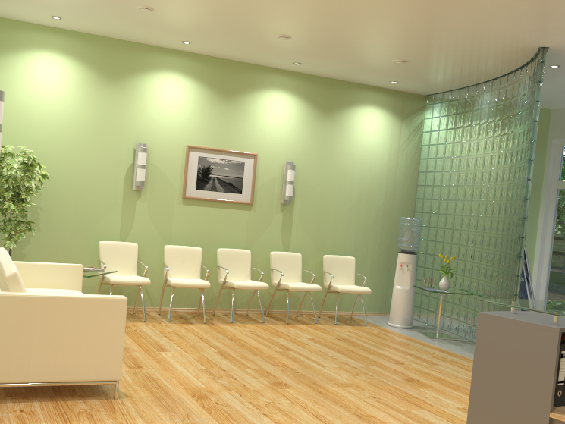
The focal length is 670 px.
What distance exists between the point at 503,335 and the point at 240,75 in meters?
6.54

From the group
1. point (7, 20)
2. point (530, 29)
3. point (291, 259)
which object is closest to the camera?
point (530, 29)

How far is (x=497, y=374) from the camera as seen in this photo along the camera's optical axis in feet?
10.1

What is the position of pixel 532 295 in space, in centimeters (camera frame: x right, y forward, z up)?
(356, 969, -120)

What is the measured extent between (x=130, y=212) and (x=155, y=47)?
2.09m

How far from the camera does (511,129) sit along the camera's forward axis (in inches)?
318

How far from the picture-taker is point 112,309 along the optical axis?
4.71 metres

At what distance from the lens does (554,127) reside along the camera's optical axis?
36.9 ft

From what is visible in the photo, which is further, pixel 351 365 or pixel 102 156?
pixel 102 156

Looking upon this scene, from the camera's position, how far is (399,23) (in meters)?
6.62

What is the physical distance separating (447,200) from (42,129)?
545 cm

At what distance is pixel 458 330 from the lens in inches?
353

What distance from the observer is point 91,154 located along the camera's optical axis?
818 centimetres

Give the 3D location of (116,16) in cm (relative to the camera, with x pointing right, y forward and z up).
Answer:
(-177, 722, 208)

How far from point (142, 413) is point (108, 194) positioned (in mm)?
4279

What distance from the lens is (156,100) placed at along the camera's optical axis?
8.50 metres

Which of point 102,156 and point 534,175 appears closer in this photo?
point 102,156

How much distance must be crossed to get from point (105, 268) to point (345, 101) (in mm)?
4170

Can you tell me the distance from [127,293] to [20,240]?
4.73 ft

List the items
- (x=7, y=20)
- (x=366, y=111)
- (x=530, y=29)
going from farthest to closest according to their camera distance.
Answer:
1. (x=366, y=111)
2. (x=7, y=20)
3. (x=530, y=29)

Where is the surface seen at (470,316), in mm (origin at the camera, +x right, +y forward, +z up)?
(2419, 8686, -1349)

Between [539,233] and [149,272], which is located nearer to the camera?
[149,272]

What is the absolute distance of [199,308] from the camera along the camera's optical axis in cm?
853
